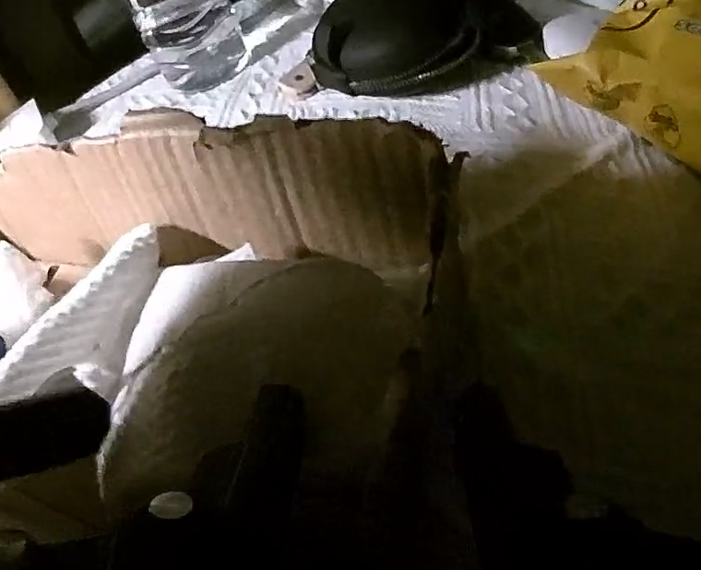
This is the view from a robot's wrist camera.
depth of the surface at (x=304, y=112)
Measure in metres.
0.293 meters
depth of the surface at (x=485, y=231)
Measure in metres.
0.207 meters
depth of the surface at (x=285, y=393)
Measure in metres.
0.117 meters
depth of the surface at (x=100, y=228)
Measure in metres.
0.221 meters
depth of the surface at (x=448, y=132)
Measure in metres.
0.249 meters
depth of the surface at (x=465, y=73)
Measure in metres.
0.276 meters
